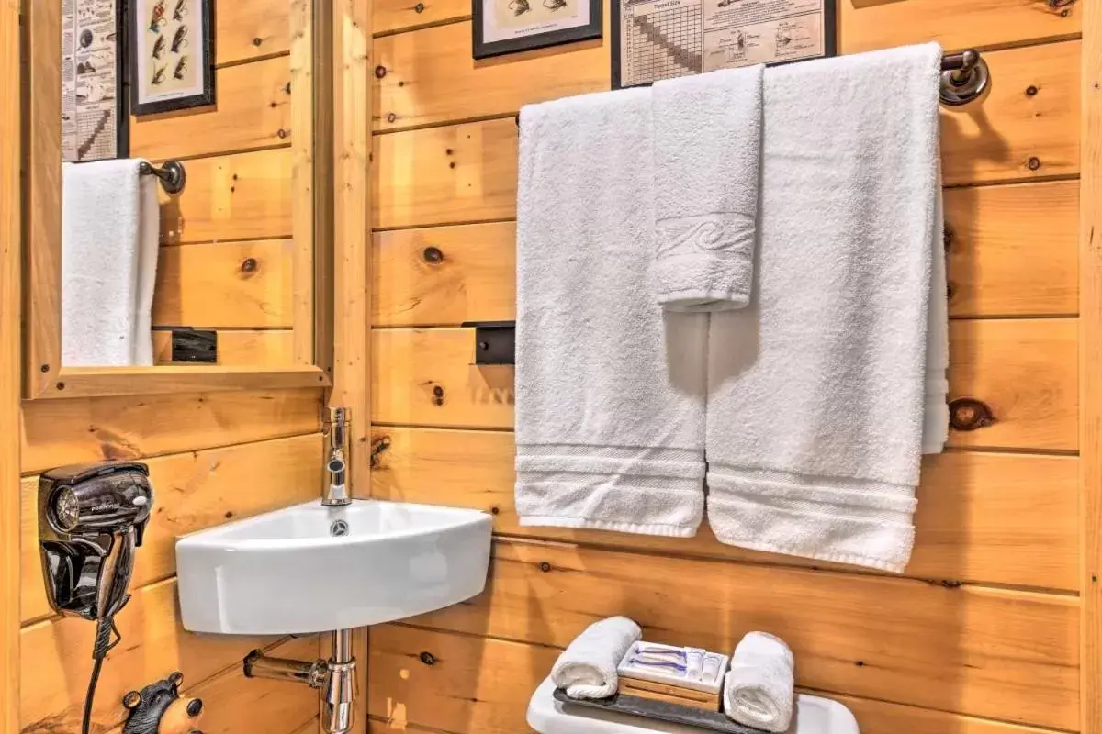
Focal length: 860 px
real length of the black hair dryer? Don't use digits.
eighteen centimetres
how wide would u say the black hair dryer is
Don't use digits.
twelve centimetres
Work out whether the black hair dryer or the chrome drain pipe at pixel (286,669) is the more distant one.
the chrome drain pipe
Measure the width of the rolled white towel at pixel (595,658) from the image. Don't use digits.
eight centimetres
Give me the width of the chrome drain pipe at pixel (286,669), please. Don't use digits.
three centimetres
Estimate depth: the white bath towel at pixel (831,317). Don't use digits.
one hundred thirteen centimetres
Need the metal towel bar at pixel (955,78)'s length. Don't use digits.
sixty-three centimetres
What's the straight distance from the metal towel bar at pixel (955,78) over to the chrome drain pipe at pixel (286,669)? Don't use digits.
one hundred twenty-seven centimetres
